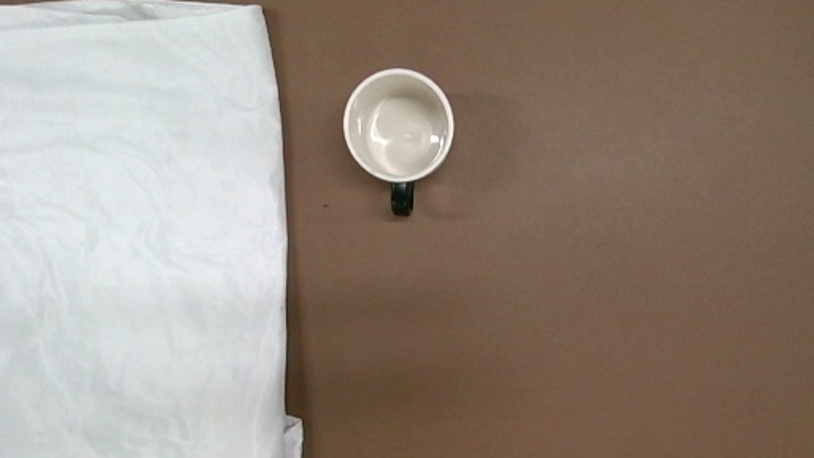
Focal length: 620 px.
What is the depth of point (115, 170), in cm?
60.7
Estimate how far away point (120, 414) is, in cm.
63.2
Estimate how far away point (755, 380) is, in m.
0.64
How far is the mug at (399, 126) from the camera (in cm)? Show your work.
Real size ~ 10.9 cm
Edges: (365, 79), (431, 170)
Size in the image = sqrt((431 - 365)**2 + (170 - 79)**2) = 112 px
Distance from the camera = focal length * real size / size in the image = 620 * 10.9 / 112 = 60.3 cm
